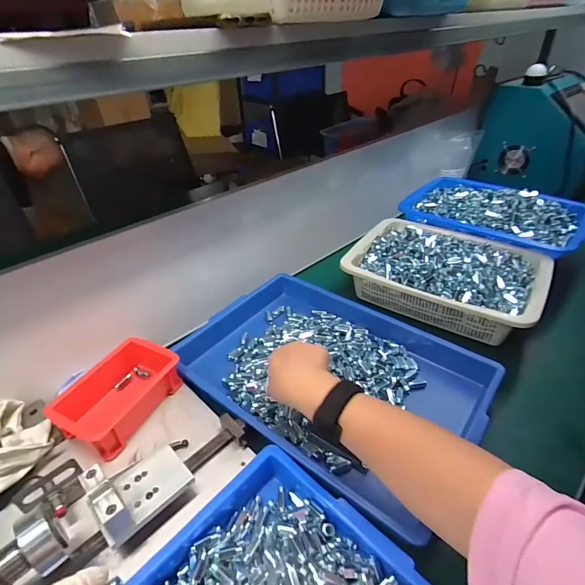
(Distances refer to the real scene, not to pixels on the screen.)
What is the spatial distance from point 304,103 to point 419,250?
1.605 m

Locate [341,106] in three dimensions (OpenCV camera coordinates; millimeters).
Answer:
(258, -986, 1955)

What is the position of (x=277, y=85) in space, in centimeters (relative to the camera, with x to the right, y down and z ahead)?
(-8.9, -125.8, 224.9)

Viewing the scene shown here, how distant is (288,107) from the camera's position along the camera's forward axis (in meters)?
2.033

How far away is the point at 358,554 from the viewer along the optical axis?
36.1 centimetres

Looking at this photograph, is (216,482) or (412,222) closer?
(216,482)

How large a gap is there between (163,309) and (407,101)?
1.345 metres

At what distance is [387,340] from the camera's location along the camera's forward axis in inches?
25.85

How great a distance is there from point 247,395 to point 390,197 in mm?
566

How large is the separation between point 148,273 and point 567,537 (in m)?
0.666

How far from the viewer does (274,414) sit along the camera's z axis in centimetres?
51.2

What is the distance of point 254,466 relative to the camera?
42.7 cm

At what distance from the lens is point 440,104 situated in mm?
1388

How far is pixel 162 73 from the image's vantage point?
38.1 centimetres

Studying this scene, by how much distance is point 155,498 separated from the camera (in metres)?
0.387

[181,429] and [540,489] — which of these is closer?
[540,489]

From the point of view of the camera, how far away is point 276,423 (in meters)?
0.502

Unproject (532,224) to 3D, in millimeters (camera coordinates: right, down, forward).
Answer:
(482, -136, 743)

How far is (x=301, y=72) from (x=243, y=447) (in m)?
2.291

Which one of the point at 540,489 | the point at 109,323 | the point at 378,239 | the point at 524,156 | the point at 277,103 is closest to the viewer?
the point at 540,489

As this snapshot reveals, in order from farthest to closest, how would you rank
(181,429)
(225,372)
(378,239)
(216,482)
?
(378,239), (225,372), (181,429), (216,482)

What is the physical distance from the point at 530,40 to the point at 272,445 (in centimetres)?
172.7

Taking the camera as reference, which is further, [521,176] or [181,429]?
[521,176]
